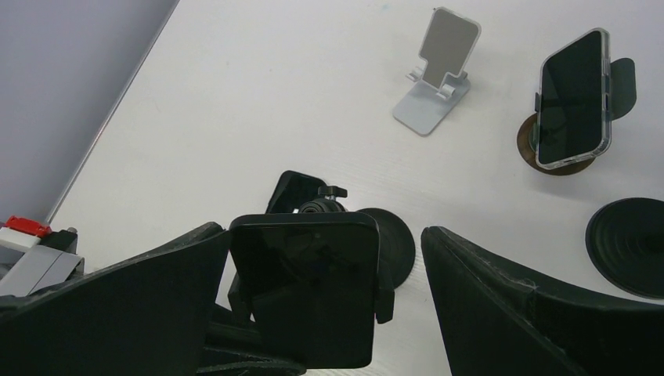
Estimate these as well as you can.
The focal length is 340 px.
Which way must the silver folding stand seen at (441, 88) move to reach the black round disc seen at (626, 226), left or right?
right
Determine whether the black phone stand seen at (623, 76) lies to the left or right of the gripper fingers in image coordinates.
right
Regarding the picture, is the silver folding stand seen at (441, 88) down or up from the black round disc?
up
